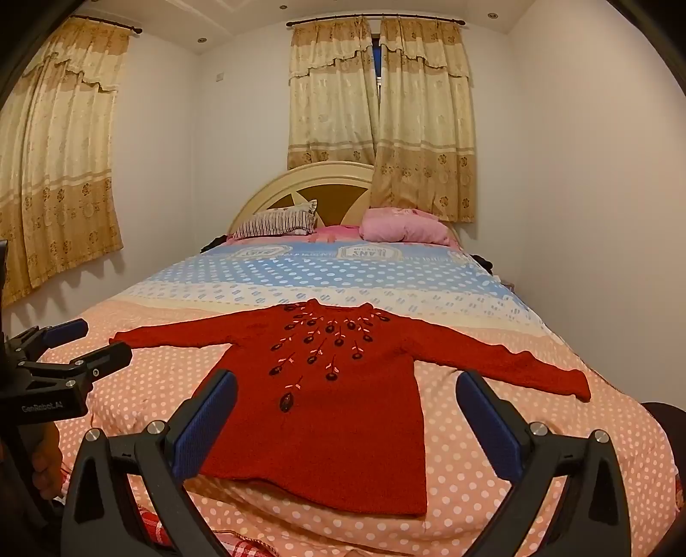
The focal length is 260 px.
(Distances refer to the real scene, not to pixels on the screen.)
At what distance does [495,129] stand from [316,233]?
5.633 feet

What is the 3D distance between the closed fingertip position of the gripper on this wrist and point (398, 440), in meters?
0.23

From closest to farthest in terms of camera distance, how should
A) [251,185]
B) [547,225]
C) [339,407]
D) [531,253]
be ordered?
[339,407] → [547,225] → [531,253] → [251,185]

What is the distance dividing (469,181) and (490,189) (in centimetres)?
21.2

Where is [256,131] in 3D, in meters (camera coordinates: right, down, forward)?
(-0.775, -1.440, 1.883)

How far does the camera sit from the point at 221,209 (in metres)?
2.17

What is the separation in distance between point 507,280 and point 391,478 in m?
2.26

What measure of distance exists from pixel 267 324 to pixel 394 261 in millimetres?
688

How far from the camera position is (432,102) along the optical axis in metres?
1.56

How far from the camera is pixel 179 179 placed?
6.381 ft

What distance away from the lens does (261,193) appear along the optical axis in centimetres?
204.0

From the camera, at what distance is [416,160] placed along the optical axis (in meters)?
1.75

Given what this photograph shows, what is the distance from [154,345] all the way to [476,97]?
99.57 inches

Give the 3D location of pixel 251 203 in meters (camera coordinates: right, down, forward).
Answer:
(-0.807, -0.807, 2.080)

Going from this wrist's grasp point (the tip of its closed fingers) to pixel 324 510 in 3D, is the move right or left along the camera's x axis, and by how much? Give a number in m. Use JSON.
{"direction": "left", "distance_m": 0.024}

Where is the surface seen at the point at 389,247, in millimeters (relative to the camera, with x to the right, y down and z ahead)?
(239, -272, 1416)

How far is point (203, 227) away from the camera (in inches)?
88.70

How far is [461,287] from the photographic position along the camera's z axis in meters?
0.83

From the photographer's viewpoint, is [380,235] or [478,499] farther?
[380,235]

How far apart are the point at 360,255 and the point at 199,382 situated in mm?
953

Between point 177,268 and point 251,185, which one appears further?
point 251,185

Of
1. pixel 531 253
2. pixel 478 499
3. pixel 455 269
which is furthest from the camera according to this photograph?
pixel 531 253

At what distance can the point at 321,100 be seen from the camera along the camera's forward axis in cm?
169.1

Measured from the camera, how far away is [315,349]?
1.656 feet

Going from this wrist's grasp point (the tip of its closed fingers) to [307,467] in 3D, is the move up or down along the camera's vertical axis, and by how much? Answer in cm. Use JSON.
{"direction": "down", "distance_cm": 16.5}

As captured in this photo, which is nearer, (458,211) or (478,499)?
(478,499)

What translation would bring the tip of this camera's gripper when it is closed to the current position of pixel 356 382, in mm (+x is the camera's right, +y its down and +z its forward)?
(17, 99, 271)
